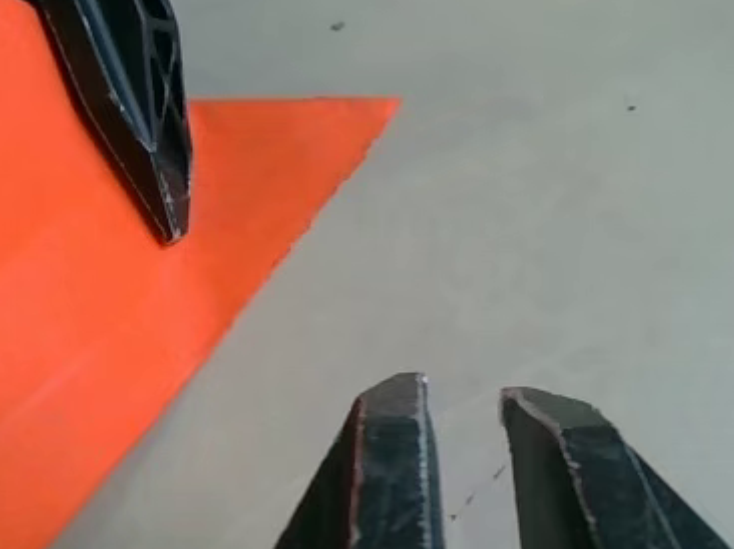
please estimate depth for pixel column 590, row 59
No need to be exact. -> about 8 in
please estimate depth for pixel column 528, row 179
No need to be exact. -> about 7 in
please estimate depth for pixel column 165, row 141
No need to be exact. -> about 6 in
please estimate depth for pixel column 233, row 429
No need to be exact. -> about 6 in
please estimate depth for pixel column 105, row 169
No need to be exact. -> about 6 in
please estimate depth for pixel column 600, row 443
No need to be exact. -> about 3 in
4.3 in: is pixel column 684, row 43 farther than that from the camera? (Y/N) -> Y
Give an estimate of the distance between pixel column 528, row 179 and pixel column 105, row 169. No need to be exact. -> about 4 in
